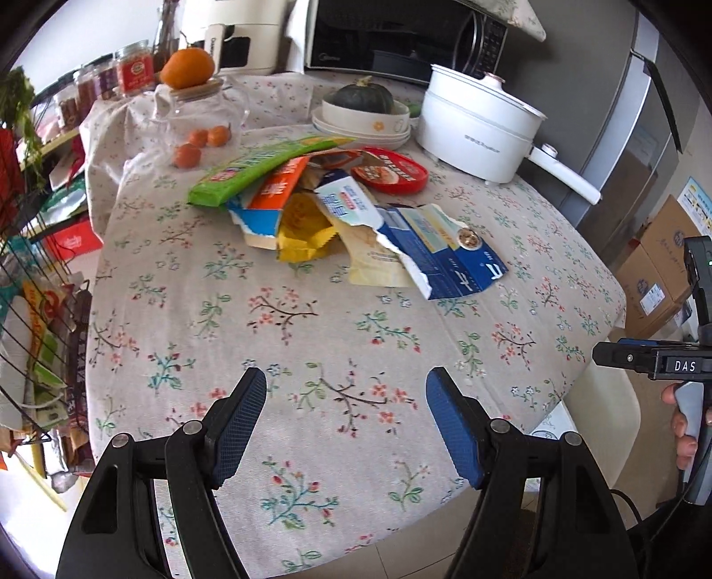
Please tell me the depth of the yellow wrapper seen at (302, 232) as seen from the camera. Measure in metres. Close to 0.221 metres.
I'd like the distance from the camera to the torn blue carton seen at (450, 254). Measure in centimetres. Looks like 27.4 centimetres.
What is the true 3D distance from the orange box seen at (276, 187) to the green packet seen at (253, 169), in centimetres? It's about 2.8 centimetres.
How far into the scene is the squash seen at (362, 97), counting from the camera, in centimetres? Maybe 33.9 centimetres.
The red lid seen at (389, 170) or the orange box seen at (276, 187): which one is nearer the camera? It looks like the orange box is nearer.
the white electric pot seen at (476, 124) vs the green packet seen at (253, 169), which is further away Looks like the white electric pot.
